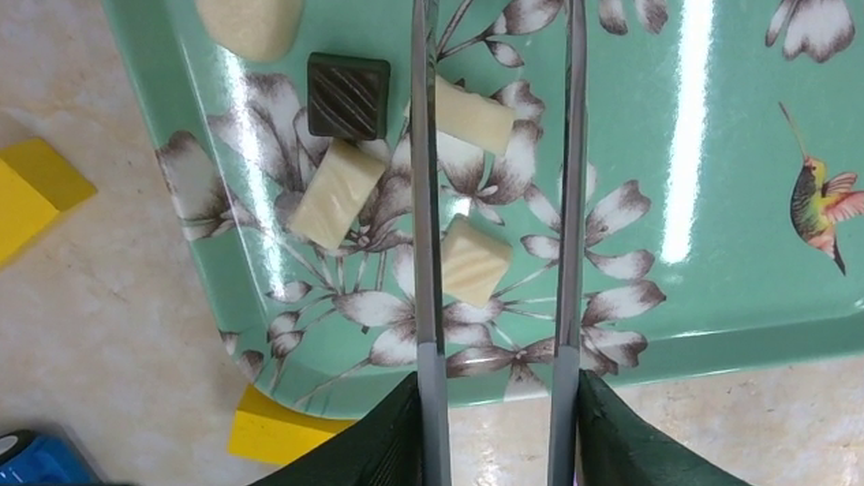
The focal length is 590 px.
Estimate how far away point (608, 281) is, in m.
0.25
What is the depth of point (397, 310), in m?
0.24
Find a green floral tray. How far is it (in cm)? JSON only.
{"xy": [759, 186], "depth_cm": 23.4}
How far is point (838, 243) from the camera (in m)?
0.25
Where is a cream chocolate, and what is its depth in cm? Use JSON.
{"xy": [474, 258], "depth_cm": 22.1}
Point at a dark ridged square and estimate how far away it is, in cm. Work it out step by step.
Position in the image: (348, 94)
Edges: (343, 139), (350, 56)
Apparent span = √((350 − 343)² + (139 − 56)²) = 83 px
Physical span ≈ 2.6 cm
Distance = focal length × physical span / apparent span = 590 × 2.6 / 83 = 18.5 cm
